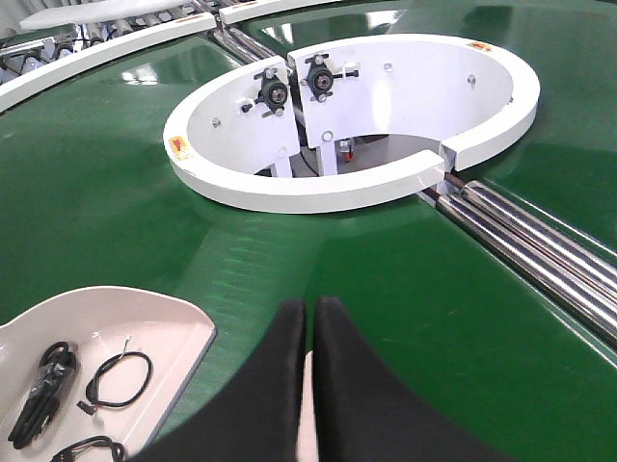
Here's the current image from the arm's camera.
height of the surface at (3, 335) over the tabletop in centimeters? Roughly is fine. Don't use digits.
six centimetres
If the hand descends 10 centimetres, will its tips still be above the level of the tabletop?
yes
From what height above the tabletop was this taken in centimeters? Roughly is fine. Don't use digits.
thirty-eight centimetres
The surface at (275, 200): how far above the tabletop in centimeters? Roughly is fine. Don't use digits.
three centimetres
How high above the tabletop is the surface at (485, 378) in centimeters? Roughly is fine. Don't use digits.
zero centimetres
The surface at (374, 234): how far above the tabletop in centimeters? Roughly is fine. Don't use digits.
zero centimetres
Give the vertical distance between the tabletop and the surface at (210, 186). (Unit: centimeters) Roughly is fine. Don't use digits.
three centimetres
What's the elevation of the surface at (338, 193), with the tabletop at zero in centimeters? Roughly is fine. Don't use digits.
three centimetres
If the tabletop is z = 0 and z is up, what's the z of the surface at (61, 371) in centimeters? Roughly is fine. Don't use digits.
two centimetres
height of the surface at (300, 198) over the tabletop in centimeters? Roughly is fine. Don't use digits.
three centimetres
